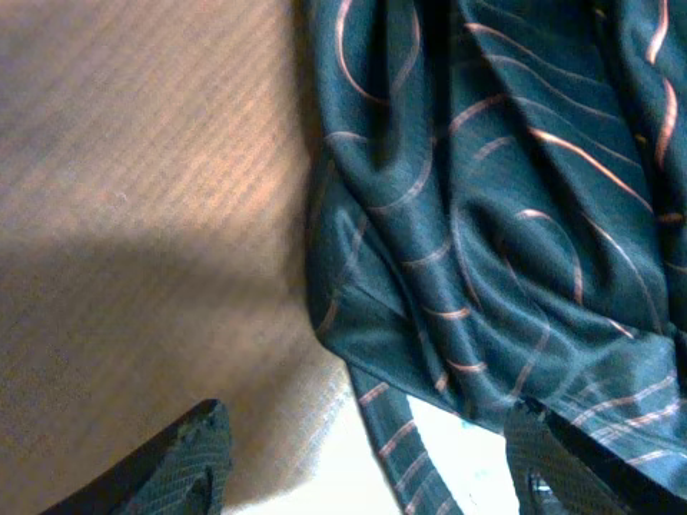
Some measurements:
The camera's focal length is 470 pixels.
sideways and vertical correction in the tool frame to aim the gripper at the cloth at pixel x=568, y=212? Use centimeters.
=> Right 5.5 cm and up 2.8 cm
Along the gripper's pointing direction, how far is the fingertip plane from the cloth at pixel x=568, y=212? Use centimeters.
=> Roughly 4.9 cm
